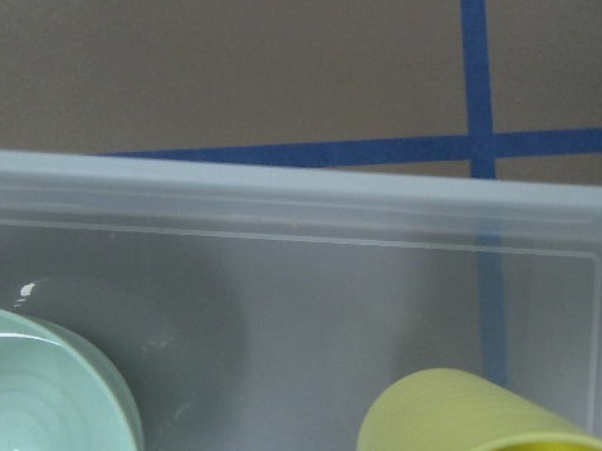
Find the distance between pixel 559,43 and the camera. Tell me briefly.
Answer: It's about 8.9in away.
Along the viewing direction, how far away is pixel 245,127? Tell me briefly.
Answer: 8.8in, roughly.
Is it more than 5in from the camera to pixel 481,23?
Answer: yes
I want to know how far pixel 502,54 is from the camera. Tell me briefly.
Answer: I'd estimate 8.8in.
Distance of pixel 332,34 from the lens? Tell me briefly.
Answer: That's 8.8in.
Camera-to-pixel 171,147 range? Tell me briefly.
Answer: Looks like 8.8in.
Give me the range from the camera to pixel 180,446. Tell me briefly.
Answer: Depth: 8.7in.
